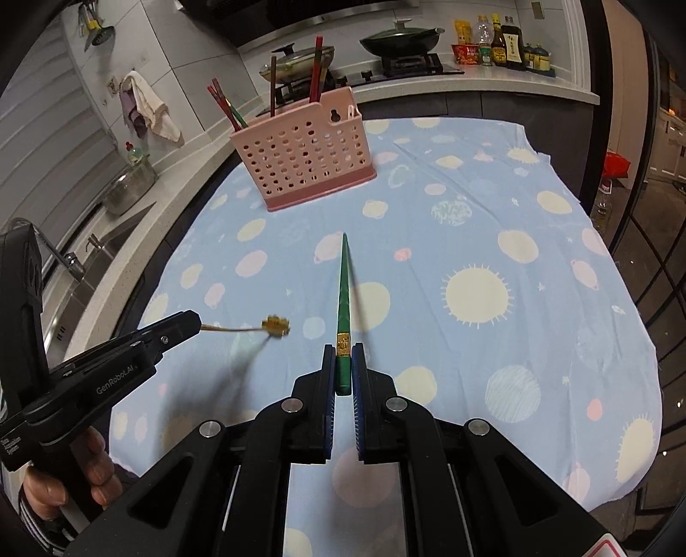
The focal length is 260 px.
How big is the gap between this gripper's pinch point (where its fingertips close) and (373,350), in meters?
0.096

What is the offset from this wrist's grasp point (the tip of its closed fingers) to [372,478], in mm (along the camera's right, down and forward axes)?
(19, 101, 26)

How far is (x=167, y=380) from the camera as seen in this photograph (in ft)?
0.851

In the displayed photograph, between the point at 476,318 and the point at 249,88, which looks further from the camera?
the point at 249,88

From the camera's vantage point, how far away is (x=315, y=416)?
0.076 meters

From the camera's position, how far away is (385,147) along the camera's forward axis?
45.0 cm

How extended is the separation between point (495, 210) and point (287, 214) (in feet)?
0.963

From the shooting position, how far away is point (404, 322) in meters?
0.228

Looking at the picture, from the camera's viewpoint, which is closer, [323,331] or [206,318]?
[323,331]

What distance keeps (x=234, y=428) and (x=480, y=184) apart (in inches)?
15.09

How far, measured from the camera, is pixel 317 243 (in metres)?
0.327

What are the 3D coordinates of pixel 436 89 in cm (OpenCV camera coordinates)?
(27.4, -59.4, 59.8)

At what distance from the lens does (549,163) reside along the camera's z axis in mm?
319

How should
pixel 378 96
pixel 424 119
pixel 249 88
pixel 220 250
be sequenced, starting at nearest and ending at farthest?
pixel 220 250
pixel 424 119
pixel 378 96
pixel 249 88

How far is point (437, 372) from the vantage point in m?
0.193

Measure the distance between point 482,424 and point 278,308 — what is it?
242 mm

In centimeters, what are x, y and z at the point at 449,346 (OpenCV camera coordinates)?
(8.6, 4.8, 20.3)

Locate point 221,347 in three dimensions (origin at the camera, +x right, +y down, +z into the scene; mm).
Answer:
(-136, 66, 268)

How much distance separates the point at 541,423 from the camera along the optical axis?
13.9 cm

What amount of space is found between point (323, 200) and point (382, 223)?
117mm

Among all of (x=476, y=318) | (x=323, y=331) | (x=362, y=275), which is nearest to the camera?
(x=476, y=318)

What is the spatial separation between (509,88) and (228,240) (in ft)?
2.957

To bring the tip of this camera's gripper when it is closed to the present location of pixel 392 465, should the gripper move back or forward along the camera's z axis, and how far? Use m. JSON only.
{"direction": "forward", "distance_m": 0.029}

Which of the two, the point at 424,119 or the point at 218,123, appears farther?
the point at 218,123

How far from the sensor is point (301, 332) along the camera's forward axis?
252 millimetres

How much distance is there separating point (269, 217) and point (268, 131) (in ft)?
0.455

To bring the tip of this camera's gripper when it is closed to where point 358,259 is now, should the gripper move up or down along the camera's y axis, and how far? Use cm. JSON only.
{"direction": "up", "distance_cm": 6.8}
